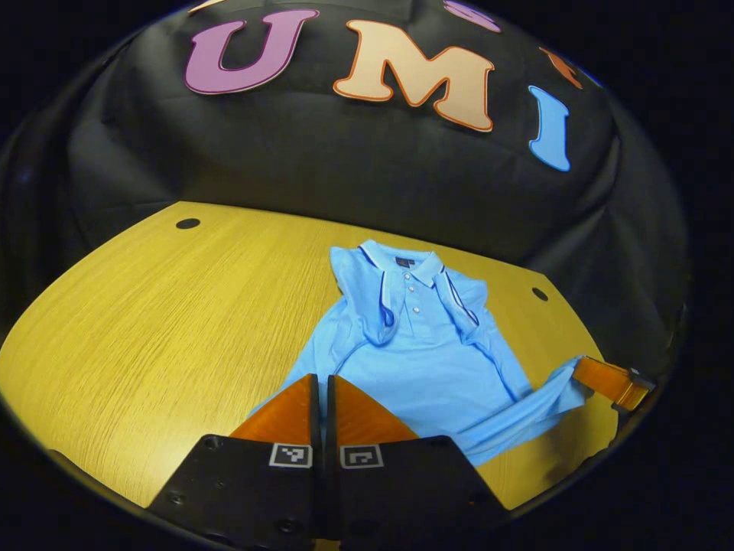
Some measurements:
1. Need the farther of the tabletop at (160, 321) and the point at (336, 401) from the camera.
The tabletop at (160, 321) is deeper.
